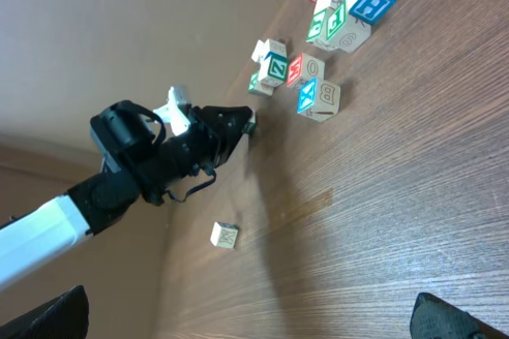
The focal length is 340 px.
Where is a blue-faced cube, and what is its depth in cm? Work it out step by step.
Location: (272, 73)
Edge pixels: (268, 85), (278, 54)
Apparent span = √((278 - 268)² + (85 - 54)²) = 33 px
True span ≈ 4.3 cm
Depth = focal length × true span / apparent span = 340 × 4.3 / 33 = 44.3 cm
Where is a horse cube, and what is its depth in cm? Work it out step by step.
Location: (319, 99)
Edge pixels: (299, 93), (338, 106)
Apparent span = √((338 - 299)² + (106 - 93)²) = 41 px
True span ≈ 4.2 cm
Depth = focal length × true span / apparent span = 340 × 4.2 / 41 = 34.8 cm
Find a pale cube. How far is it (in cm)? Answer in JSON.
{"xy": [225, 230], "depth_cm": 49.2}
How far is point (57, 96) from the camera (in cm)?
78.9
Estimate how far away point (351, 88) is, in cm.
32.1
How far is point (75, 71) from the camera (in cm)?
71.2
